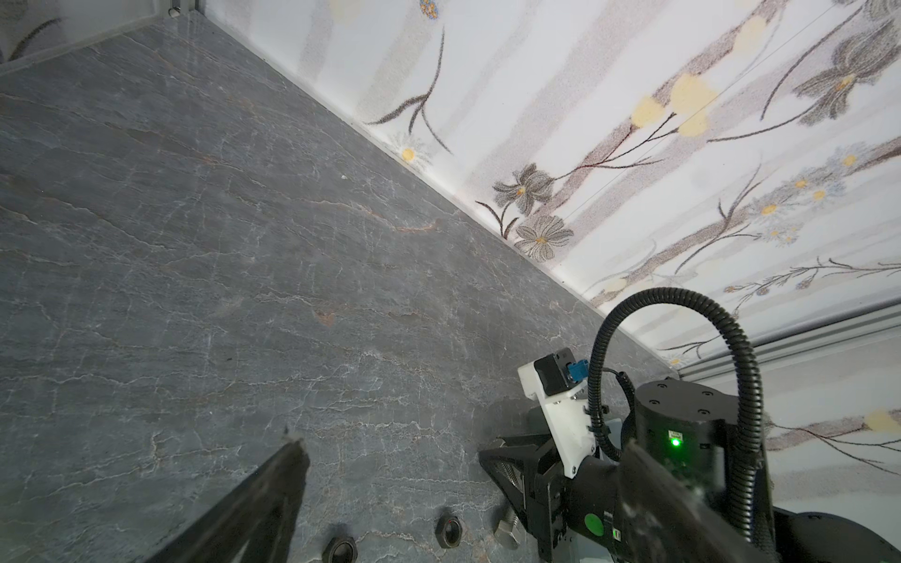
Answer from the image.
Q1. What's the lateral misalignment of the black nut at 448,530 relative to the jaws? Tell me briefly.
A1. Probably 8 millimetres to the left.

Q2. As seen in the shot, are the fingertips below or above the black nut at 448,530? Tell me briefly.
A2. In the shot, the fingertips are above the black nut at 448,530.

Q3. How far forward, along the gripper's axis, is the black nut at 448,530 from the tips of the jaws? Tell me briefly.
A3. 93 millimetres forward.

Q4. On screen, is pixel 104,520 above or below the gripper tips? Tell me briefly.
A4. In the shot, pixel 104,520 is below the gripper tips.

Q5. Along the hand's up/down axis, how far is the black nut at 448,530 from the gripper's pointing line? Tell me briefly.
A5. Should be 226 millimetres down.

